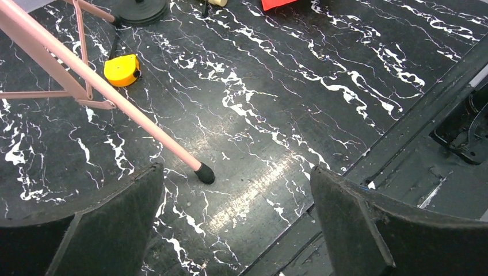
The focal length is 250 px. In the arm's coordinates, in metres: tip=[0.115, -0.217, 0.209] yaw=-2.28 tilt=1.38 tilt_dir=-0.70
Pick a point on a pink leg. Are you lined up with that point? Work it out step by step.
Pink leg: pixel (21, 14)
Where the gripper would land if lowered vertically: (244, 227)
Gap right in the image: about -0.194 m
Gap up in the image: about 0.147 m
Image right, in the arm's axes = (cos(yaw), sin(yaw)) = (cos(-2.28), sin(-2.28)) = (-0.651, -0.759)
Image up, in the arm's axes = (-sin(yaw), cos(yaw)) = (0.759, -0.651)
Move = gap right * image right + gap up * image up = -0.194 * (-0.651, -0.759) + 0.147 * (0.759, -0.651) = (0.238, 0.052) m
Target = tip + move = (0.115, -0.217) + (0.238, 0.052) = (0.353, -0.165) m
Length of the move = sqrt(0.238^2 + 0.052^2) = 0.244 m
Lined up (within 0.02 m)? 0.244 >= 0.02, so no
